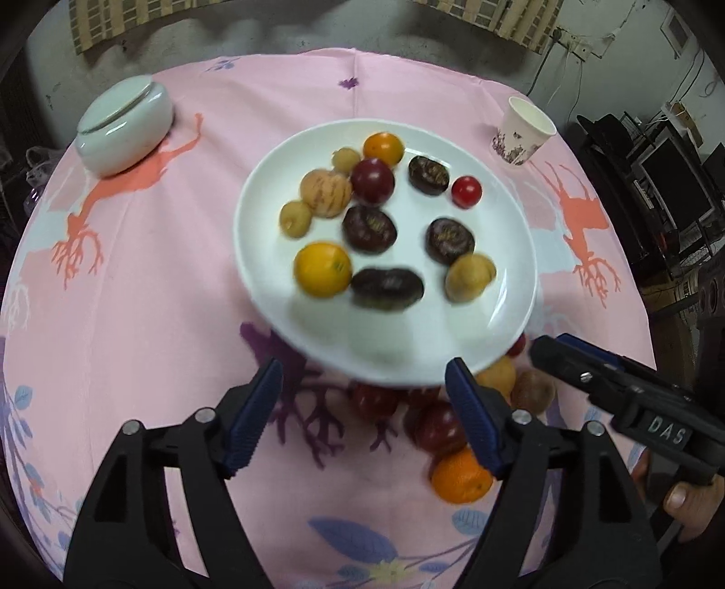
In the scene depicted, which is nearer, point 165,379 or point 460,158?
point 165,379

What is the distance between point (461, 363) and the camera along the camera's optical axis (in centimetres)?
10.6

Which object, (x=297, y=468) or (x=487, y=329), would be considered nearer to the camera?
(x=297, y=468)

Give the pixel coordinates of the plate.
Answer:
[494, 326]

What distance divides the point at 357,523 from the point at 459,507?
0.266 feet

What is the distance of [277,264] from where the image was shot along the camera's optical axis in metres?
0.201

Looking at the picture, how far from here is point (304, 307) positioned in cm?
19.1

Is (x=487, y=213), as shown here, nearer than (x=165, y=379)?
No

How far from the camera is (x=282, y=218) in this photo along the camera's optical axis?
197 mm

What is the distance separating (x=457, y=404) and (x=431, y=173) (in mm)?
214

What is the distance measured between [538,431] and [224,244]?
0.233 m

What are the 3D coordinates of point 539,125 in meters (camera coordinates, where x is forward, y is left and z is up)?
(0.265, -0.234, 0.215)

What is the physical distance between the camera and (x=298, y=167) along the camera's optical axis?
0.232 meters

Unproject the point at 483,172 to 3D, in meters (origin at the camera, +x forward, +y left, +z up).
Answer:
(0.256, -0.127, 0.122)

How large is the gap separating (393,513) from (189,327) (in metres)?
0.203

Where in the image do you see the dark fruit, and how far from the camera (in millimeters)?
[388, 289], 179 millimeters

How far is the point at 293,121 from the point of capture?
27.0 cm

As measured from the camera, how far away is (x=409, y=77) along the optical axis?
353mm

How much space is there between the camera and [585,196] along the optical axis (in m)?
0.319
